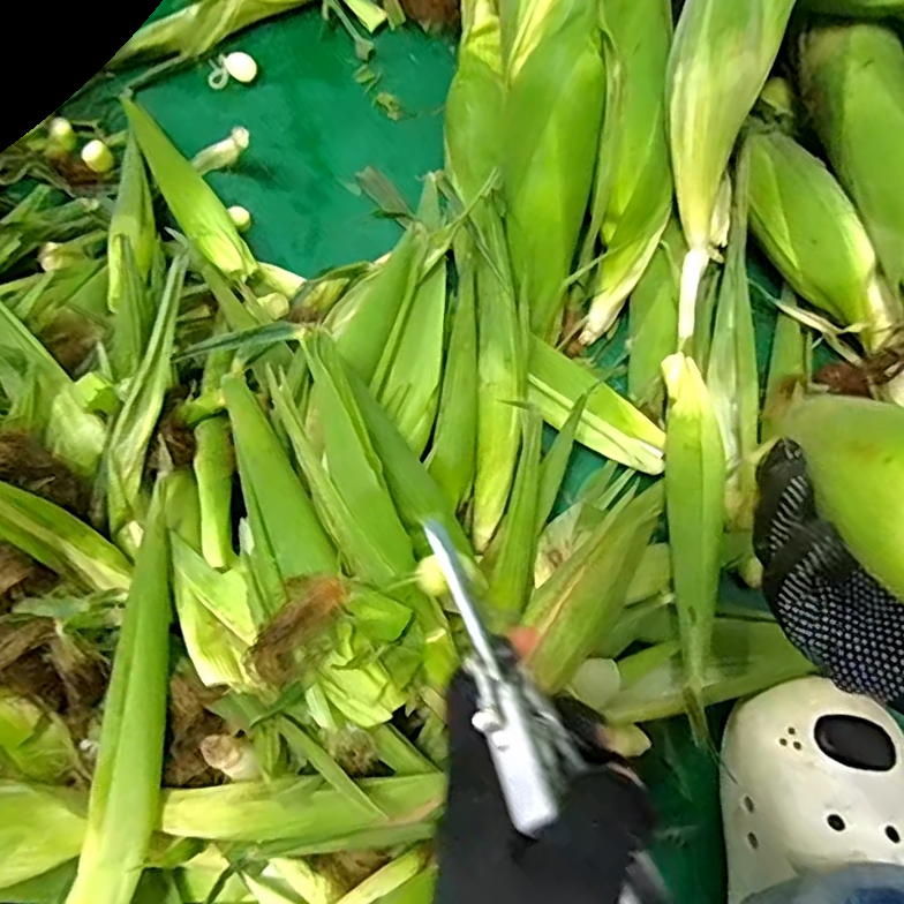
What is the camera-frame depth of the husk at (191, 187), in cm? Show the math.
Opposite edges: (122, 98), (249, 278)
Real span parallel to the image plane ≈ 18.1 cm
Span in the image = sqrt((249 - 122)^2 + (278 - 98)^2) = 220 px
Focal length ≈ 670 px
Depth = focal length * real span / span in the image = 670 * 18.1 / 220 = 55.1 cm
